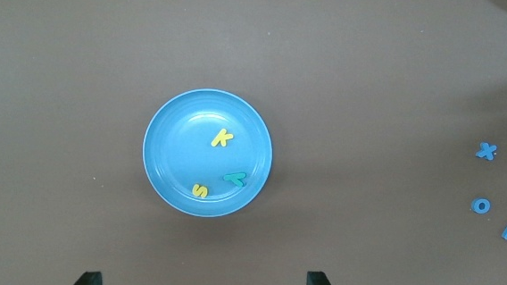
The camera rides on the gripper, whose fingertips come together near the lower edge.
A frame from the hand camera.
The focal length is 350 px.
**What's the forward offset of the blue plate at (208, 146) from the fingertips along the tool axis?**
384 millimeters ahead.

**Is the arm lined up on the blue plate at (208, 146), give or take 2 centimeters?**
nope

